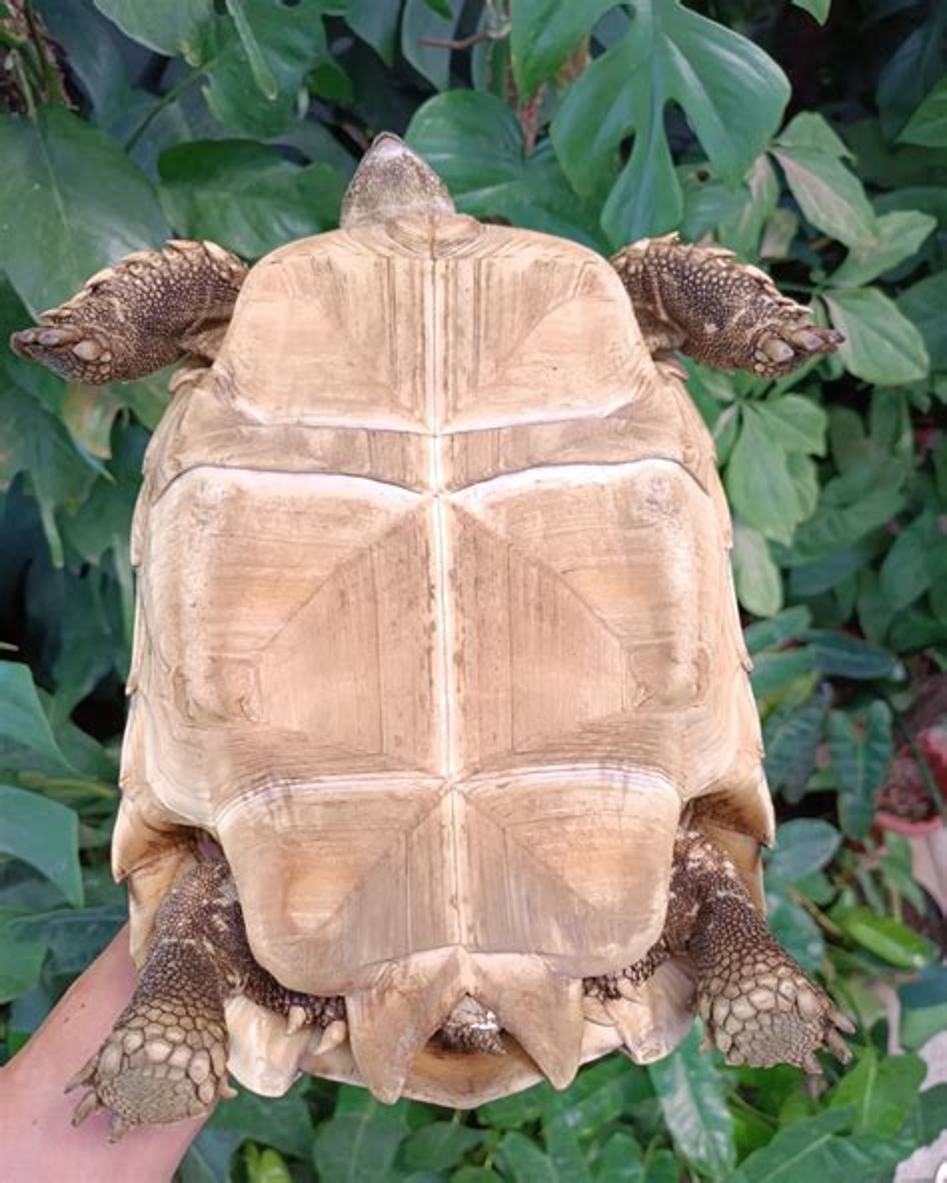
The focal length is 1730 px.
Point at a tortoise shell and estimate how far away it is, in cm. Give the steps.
Location: (438, 652)
Opposite edges: (420, 220), (456, 1102)
Size in the image = sqrt((456 - 420)**2 + (1102 - 220)**2) = 883 px
True size ~ 30.0 cm
Distance = focal length * true size / size in the image = 1730 * 30.0 / 883 = 58.8 cm
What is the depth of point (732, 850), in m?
0.700
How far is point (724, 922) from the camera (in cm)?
67.1
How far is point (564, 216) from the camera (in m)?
0.741
